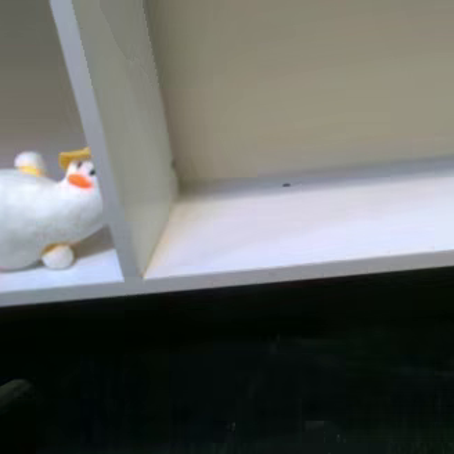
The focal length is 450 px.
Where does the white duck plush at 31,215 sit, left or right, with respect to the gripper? Left
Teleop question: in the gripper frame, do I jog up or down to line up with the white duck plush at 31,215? Down
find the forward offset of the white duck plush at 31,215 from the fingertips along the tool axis 8.8 in
